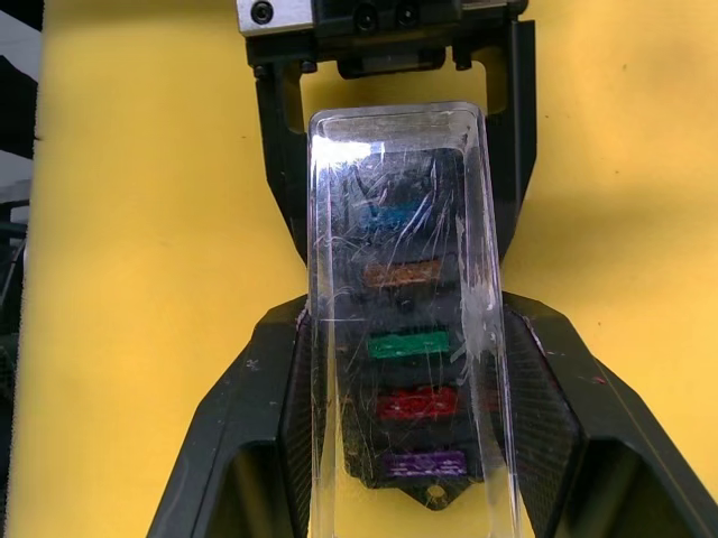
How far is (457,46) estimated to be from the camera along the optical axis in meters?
0.12

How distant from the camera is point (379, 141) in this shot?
0.10 m

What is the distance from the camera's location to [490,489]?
0.286ft

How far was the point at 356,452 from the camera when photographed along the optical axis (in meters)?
0.09

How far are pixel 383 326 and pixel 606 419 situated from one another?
0.04 meters

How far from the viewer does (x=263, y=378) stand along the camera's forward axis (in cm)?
6.7

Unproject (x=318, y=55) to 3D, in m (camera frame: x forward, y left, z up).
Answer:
(0.116, 0.011, 0.057)

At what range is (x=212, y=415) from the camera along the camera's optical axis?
0.06 m

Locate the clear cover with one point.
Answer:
(404, 326)

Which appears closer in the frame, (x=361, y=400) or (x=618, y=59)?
(x=361, y=400)

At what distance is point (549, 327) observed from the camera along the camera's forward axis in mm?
74

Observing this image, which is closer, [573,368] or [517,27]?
[573,368]

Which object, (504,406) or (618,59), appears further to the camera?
(618,59)

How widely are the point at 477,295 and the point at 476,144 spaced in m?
0.03

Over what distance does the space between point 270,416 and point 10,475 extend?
0.15 metres

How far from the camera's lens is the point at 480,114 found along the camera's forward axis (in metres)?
0.10

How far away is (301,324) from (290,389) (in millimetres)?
19

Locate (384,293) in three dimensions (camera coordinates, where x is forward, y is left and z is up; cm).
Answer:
(9.3, -0.5, -0.5)
